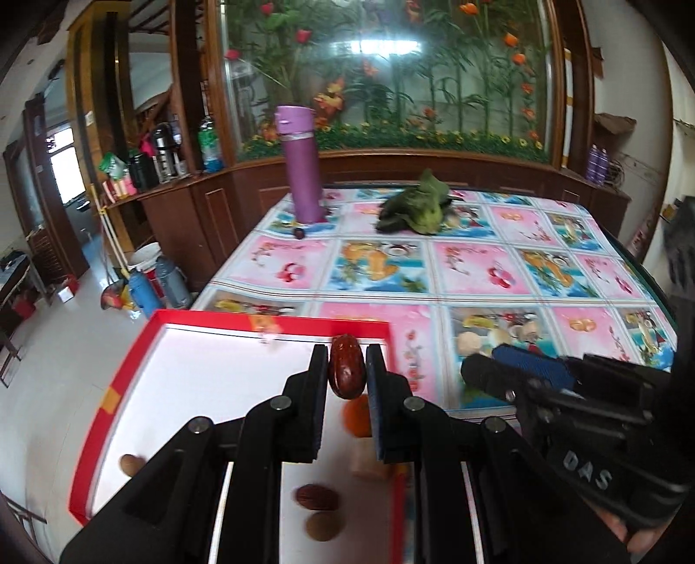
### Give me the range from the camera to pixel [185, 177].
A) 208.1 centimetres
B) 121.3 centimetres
B) 121.3 centimetres

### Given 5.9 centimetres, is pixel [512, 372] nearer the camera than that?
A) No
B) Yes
A) No

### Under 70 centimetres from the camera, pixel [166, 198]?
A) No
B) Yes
A) No

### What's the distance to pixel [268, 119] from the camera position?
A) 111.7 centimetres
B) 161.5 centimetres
A) 111.7 centimetres

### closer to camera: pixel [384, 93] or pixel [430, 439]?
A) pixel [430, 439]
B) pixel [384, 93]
A) pixel [430, 439]

